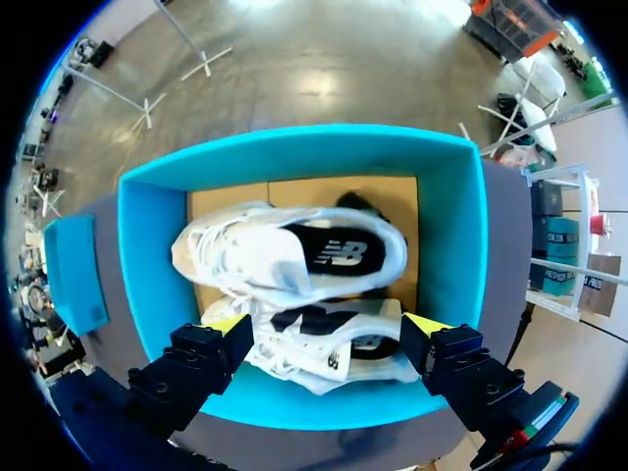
Q1. How far from the camera would you say the point at (338, 132) is?
A1. Around 0.138 metres

Q2. What distance is the point at (355, 150) from the camera at?
A2. Around 0.173 metres

Q3. At what distance from the camera does the box at pixel (453, 225) appear?
A3. Around 0.191 metres

